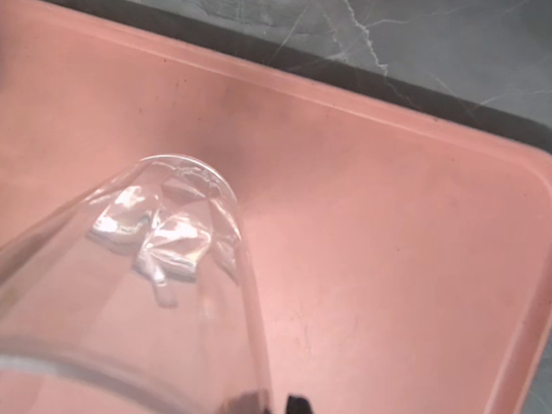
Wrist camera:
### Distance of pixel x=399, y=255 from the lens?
0.243 m

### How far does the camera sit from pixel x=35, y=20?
0.232 m

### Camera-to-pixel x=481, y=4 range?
0.216 m

